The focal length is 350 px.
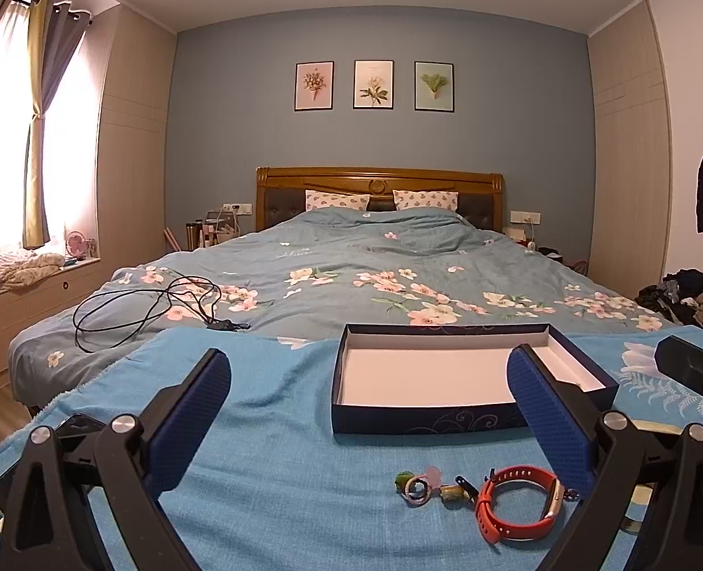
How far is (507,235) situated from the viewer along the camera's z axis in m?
2.380

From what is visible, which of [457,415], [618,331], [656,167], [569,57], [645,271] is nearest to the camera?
[457,415]

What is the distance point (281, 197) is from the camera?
2415 millimetres

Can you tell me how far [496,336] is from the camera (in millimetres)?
451

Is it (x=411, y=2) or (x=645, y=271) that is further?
(x=411, y=2)

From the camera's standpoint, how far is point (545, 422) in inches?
3.16

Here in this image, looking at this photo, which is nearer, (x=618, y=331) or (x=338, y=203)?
(x=618, y=331)

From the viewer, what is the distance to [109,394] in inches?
11.38

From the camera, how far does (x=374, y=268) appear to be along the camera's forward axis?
104.7 cm

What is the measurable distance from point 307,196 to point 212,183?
0.884m

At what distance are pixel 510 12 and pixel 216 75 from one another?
244.8 centimetres

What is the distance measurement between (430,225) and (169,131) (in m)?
2.312

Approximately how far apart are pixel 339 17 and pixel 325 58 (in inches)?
15.30

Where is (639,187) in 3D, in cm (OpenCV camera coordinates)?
(190.9, -59.9, 163.2)

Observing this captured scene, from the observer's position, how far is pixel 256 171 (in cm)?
247.0

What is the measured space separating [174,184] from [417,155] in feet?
6.650

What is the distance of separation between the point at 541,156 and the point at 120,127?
3168 mm

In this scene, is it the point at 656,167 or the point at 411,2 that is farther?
the point at 411,2

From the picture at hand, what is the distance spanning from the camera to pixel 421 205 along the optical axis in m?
2.179

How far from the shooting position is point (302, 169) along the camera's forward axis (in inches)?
94.12

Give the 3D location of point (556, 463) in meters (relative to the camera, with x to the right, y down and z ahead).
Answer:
(0.052, 0.048, 0.070)

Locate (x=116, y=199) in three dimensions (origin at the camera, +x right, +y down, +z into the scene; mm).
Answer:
(-1728, -577, 2041)

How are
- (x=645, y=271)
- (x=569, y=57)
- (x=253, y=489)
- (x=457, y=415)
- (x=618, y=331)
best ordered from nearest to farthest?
1. (x=253, y=489)
2. (x=457, y=415)
3. (x=618, y=331)
4. (x=645, y=271)
5. (x=569, y=57)
